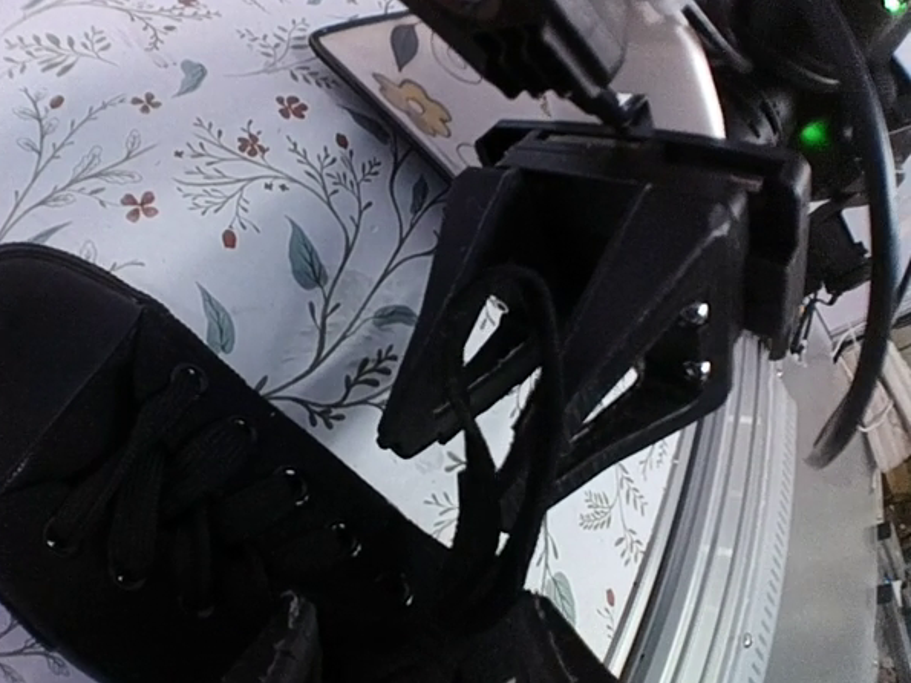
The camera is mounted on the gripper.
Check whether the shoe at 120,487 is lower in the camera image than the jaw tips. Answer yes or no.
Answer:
No.
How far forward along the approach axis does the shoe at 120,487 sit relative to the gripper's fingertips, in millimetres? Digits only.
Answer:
11
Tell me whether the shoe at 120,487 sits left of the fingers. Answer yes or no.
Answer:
Yes.
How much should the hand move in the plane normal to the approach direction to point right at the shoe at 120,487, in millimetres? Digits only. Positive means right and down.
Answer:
(-62, -21)
